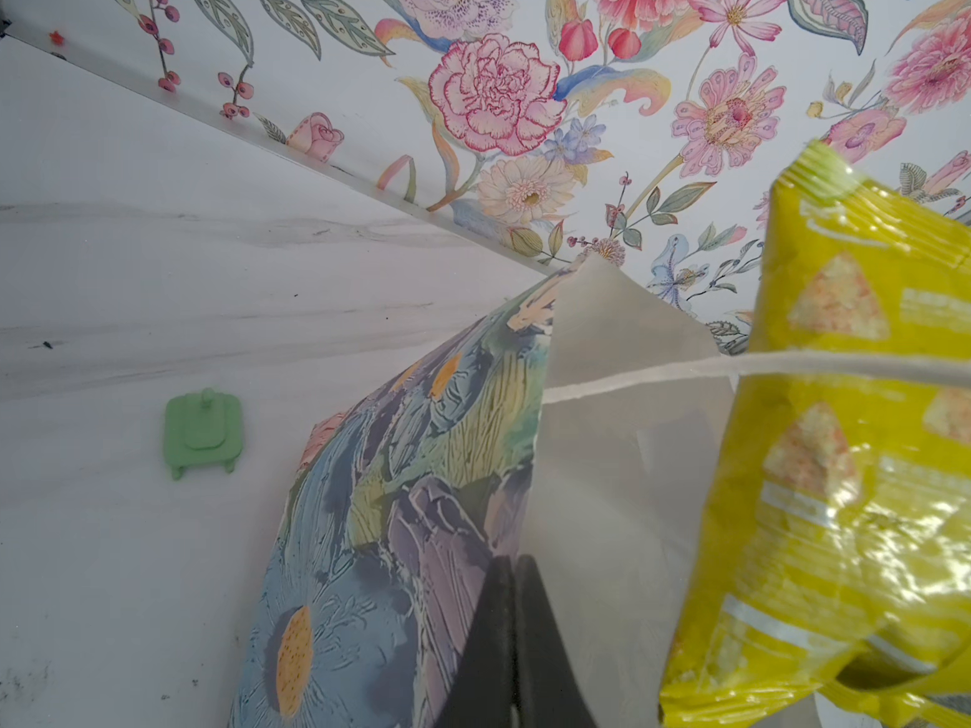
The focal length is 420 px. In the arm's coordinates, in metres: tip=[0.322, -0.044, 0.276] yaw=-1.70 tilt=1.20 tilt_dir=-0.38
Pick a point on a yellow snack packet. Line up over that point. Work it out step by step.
Yellow snack packet: at (893, 464)
Spot straight below the gripper: (279, 656)
Error right in the picture ≈ 0.053 m
Error up in the picture ≈ 0.017 m
Picture right, in the arm's axes = (cos(yaw), sin(yaw)) = (cos(-1.70), sin(-1.70)) = (-0.129, -0.992)
Picture up, in the arm's axes = (-sin(yaw), cos(yaw)) = (0.992, -0.129)
Move = error right × picture right + error up × picture up = 0.053 × (-0.129, -0.992) + 0.017 × (0.992, -0.129) = (0.010, -0.055) m
New position = tip + move = (0.322, -0.044) + (0.010, -0.055) = (0.332, -0.099) m
Distance to move = √(0.010² + (-0.055)²) = 0.056 m
Lined up before the move (within 0.02 m)? 0.056 ≥ 0.02, so no
